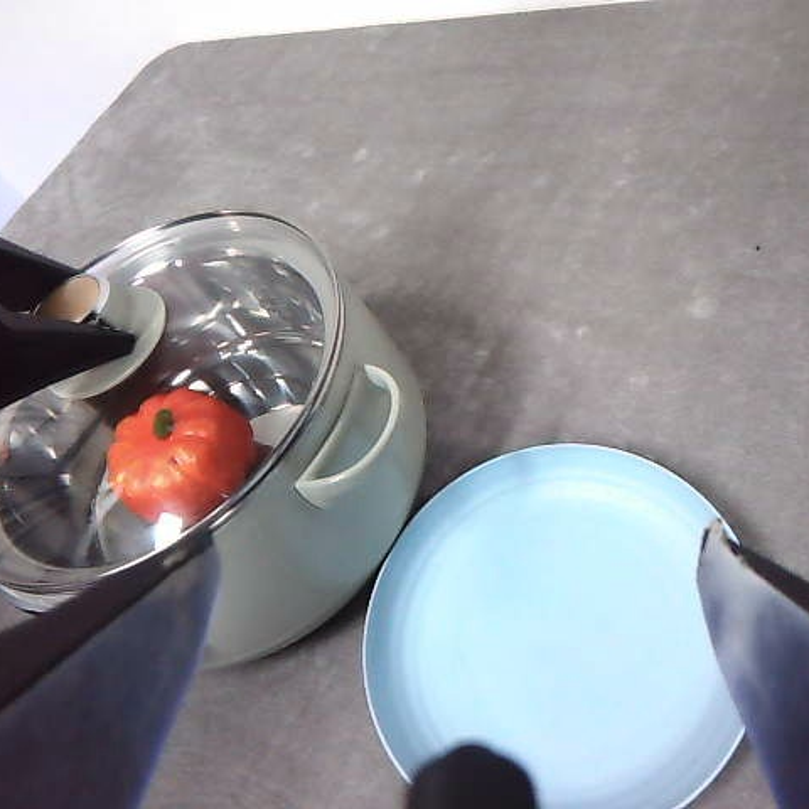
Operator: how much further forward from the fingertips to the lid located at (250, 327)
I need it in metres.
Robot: About 0.365 metres.
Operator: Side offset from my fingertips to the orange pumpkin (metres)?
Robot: Roughly 0.149 metres left for the orange pumpkin.
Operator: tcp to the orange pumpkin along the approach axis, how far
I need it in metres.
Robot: The orange pumpkin is 0.258 metres ahead.
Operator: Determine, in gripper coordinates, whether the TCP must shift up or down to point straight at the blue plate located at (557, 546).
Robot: Go down.
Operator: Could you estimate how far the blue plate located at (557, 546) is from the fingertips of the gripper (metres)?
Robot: About 0.298 metres straight-line.
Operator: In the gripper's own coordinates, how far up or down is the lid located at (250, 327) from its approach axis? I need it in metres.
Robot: It's 0.062 metres down in the gripper's frame.
